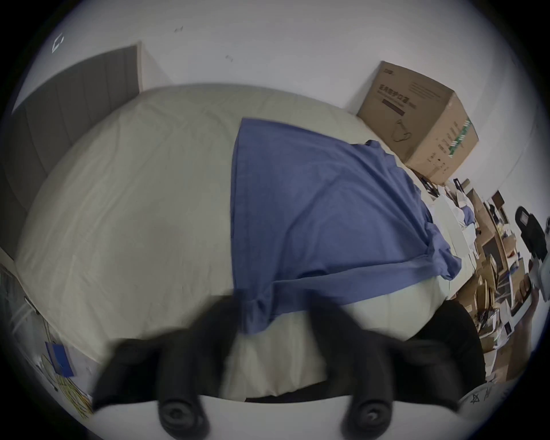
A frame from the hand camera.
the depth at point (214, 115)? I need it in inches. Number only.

15.8

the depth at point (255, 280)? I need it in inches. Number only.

7.1

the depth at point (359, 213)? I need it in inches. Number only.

11.4

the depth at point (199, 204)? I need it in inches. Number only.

8.8

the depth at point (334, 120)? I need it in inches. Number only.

24.4

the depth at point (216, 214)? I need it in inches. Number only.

8.7

